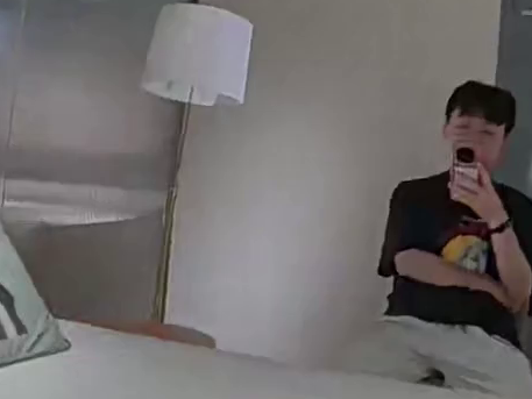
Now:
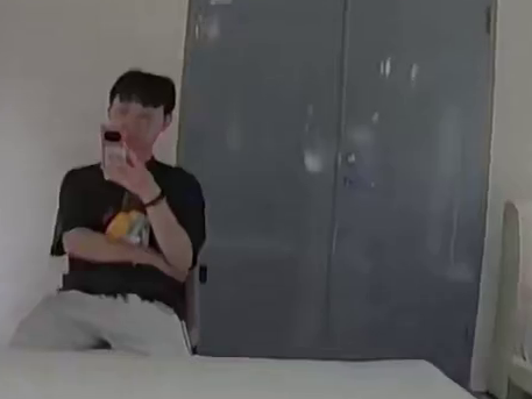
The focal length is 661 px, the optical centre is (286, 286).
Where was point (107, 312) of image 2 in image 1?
[444, 342]
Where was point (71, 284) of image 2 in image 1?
[400, 307]
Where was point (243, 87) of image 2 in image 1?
out of view
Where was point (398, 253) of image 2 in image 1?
out of view
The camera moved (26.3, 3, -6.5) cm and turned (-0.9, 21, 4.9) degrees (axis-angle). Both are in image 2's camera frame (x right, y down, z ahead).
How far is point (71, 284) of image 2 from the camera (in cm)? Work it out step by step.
In image 1: (400, 307)
Lens distortion: too large to triangulate
Estimated depth ≈ 180.7 cm
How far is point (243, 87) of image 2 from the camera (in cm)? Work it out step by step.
In image 1: out of view, so can't triangulate
Estimated depth ≈ 283.9 cm
